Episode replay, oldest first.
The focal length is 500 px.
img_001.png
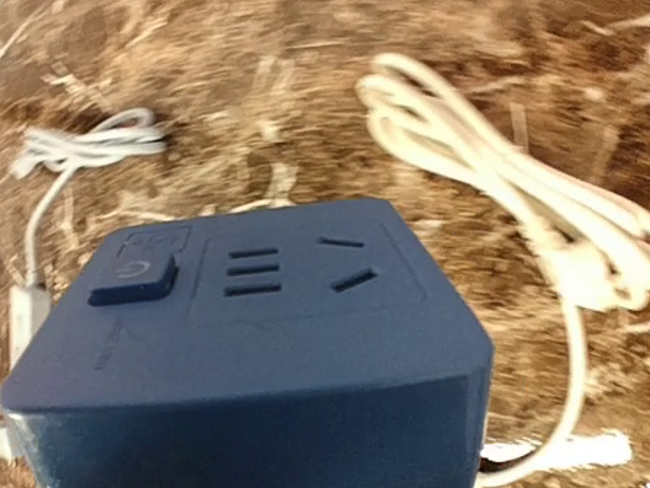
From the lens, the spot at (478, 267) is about 260 mm away.
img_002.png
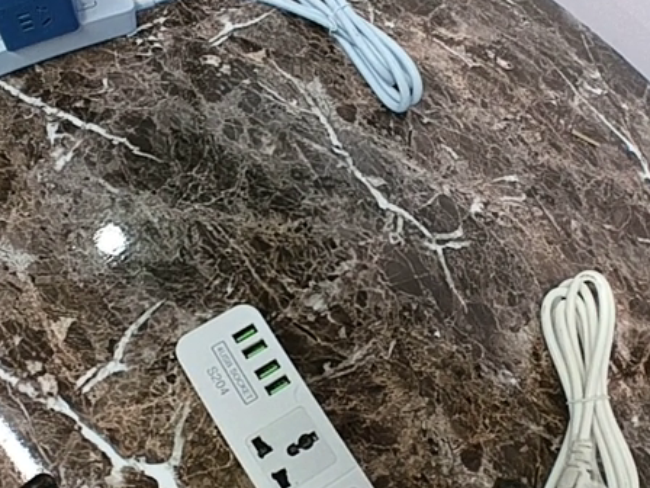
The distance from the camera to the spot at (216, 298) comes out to 283 mm.
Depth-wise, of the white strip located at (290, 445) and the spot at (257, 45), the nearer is the white strip located at (290, 445).
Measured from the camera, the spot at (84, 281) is 272 mm away.
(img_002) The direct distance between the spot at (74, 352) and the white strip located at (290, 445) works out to 134 mm.
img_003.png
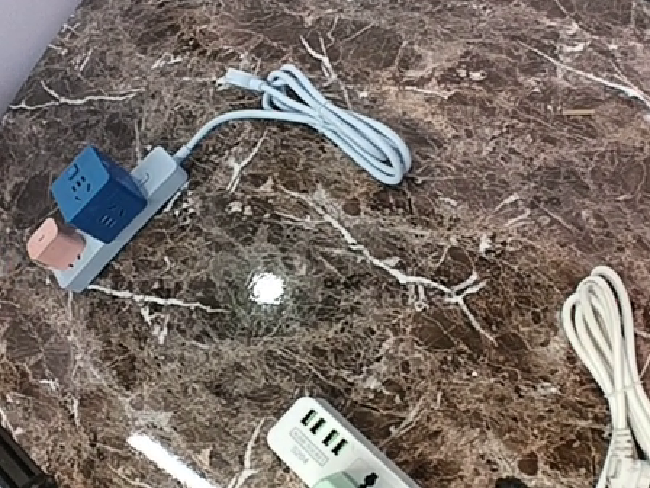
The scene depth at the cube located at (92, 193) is 398 mm.
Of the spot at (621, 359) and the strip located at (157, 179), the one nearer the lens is the spot at (621, 359).
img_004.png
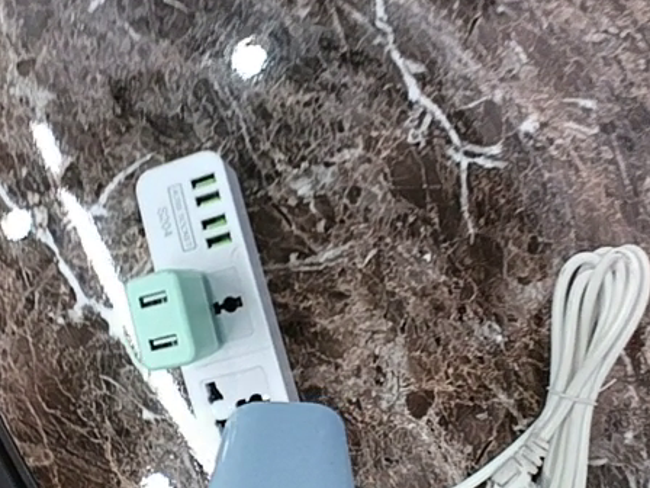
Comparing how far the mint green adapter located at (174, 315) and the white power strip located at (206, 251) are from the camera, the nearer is the mint green adapter.
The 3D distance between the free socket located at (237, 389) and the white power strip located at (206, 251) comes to 69 mm.
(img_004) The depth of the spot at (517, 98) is 271 mm.
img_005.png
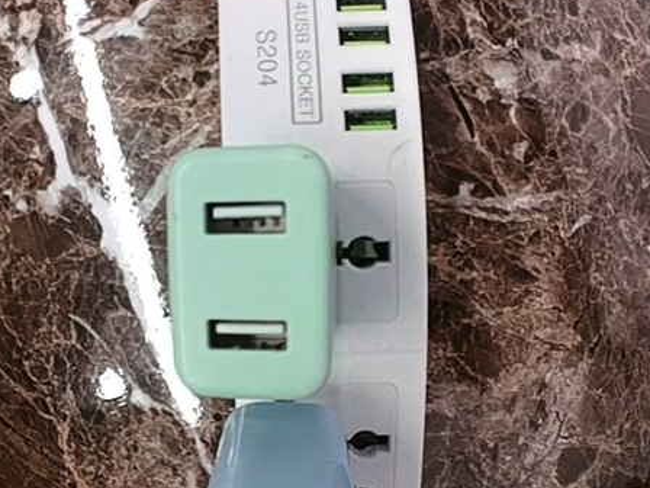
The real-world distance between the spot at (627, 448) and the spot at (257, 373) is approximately 156 mm.
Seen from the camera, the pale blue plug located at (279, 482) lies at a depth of 76 mm.
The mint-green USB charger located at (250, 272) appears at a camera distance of 74 mm.
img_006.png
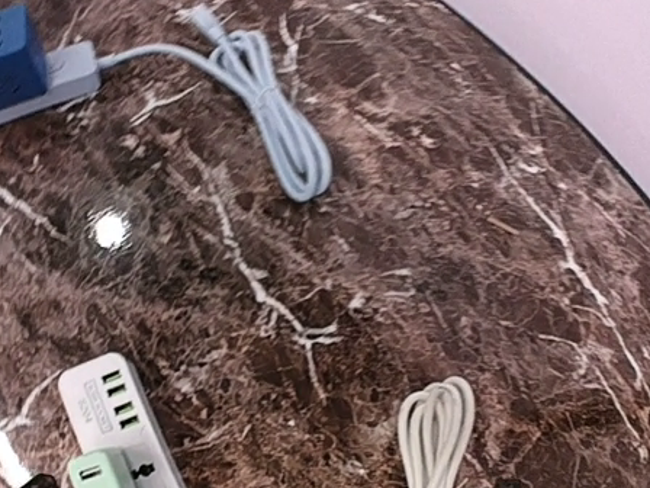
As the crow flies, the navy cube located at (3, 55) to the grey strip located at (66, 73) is 72 mm.
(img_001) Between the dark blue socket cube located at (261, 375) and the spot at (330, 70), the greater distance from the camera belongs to the spot at (330, 70).
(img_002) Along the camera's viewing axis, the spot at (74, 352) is 254 mm out.
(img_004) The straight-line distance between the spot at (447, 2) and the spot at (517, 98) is 73 mm.
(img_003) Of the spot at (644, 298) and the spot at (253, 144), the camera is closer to the spot at (644, 298).
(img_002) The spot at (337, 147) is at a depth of 341 mm.
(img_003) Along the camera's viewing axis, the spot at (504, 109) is 412 mm out.
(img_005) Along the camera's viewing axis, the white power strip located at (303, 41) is 116 mm out.
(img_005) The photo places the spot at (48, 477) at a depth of 155 mm.
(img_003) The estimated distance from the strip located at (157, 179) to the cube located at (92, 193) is 74 mm.
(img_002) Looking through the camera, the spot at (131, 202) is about 297 mm away.
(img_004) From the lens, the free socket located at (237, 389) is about 233 mm away.
